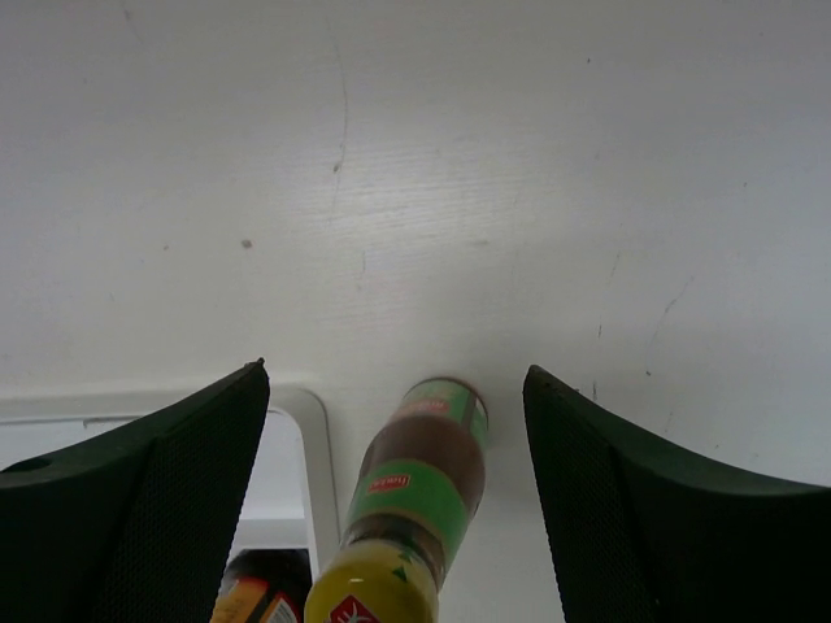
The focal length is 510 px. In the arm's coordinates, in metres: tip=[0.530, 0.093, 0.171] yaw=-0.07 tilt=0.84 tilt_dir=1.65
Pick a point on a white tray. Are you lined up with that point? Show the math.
White tray: at (313, 418)
Going straight down, the gripper lands at: (448, 332)
Error right in the image ≈ -0.077 m
Error up in the image ≈ -0.051 m
Image right, in the arm's axes = (cos(yaw), sin(yaw)) = (cos(-0.07), sin(-0.07)) = (0.998, -0.070)
Image up, in the arm's axes = (-sin(yaw), cos(yaw)) = (0.070, 0.998)
Move = error right · image right + error up · image up = -0.077 · (0.998, -0.070) + (-0.051) · (0.070, 0.998) = (-0.080, -0.046) m
Target = tip + move = (0.530, 0.093) + (-0.080, -0.046) = (0.450, 0.047) m
Length of the move = √((-0.080)² + (-0.046)²) = 0.092 m
Lined up (within 0.02 m)? 0.092 ≥ 0.02, so no
